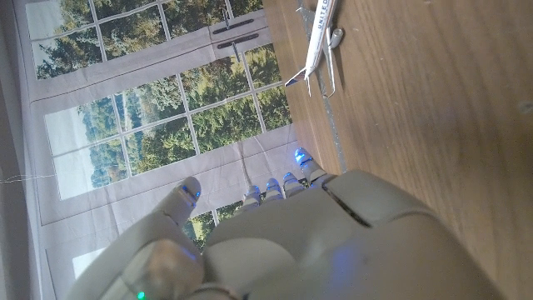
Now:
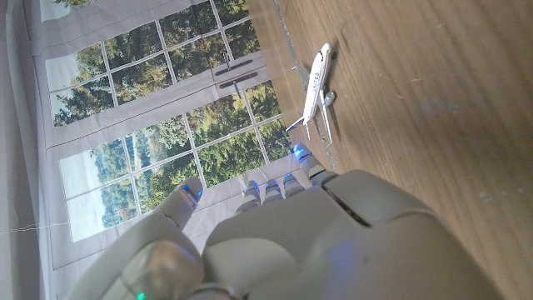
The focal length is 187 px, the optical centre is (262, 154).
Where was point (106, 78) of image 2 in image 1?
[93, 29]
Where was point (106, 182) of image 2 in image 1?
[94, 141]
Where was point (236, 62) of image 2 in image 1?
[236, 20]
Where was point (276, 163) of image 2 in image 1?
[273, 133]
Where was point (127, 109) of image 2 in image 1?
[117, 65]
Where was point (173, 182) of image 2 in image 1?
[165, 145]
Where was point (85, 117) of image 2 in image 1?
[71, 70]
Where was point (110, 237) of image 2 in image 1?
[99, 197]
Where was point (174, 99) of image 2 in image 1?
[167, 57]
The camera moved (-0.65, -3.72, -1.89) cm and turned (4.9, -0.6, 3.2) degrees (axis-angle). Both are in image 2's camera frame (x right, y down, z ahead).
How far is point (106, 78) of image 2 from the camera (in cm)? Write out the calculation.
In image 1: (93, 29)
Lens distortion: small, but non-square pixels can throw off triangulation
Estimated depth: about 60.0 cm
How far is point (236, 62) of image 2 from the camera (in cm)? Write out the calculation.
In image 1: (236, 20)
Lens distortion: small, but non-square pixels can throw off triangulation
Estimated depth: about 59.4 cm
